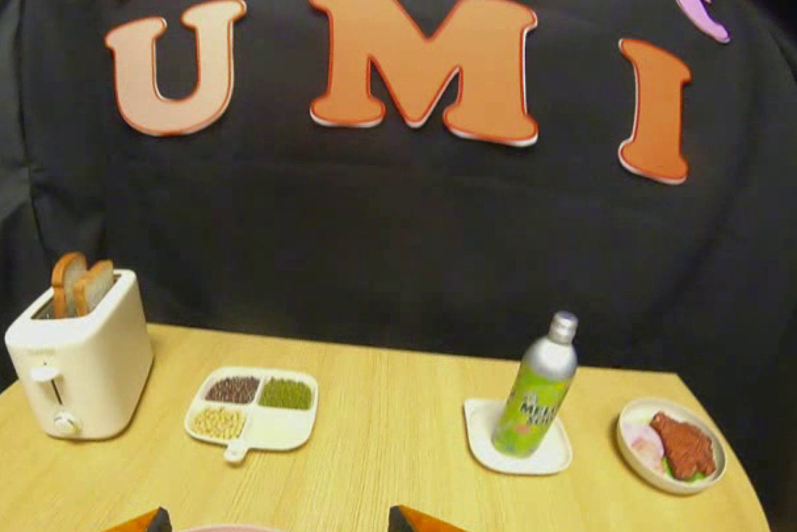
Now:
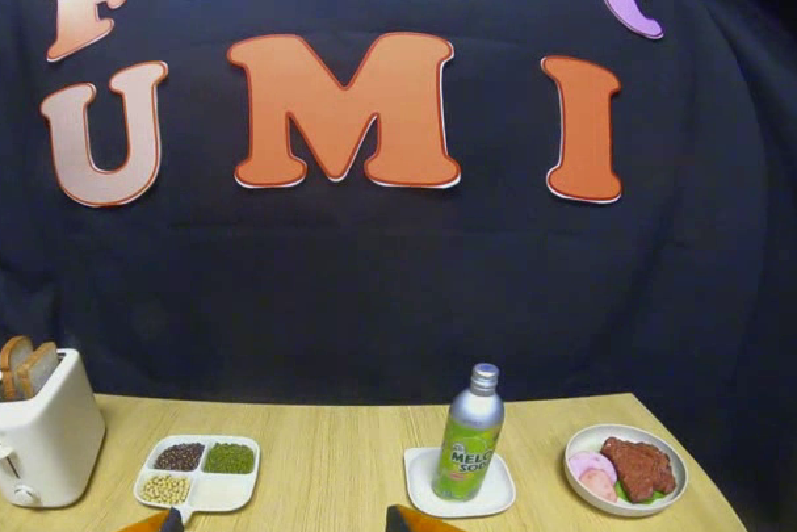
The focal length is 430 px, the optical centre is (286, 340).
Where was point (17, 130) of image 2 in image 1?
[76, 65]
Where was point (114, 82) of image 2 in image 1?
[188, 16]
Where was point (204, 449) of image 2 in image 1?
[259, 384]
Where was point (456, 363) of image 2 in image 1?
[517, 320]
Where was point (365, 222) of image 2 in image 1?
[439, 171]
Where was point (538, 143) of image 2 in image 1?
[613, 117]
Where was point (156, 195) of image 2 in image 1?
[225, 126]
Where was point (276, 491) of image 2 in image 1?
[334, 433]
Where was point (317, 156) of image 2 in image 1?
[396, 101]
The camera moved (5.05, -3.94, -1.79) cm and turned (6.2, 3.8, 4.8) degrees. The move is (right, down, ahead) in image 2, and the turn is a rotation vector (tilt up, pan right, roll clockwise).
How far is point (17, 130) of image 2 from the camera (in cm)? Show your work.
Match in image 1: (76, 65)
Lens distortion: too large to triangulate
Estimated depth ≈ 66.7 cm
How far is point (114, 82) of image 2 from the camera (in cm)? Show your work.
Match in image 1: (188, 16)
Lens distortion: too large to triangulate
Estimated depth ≈ 59.5 cm
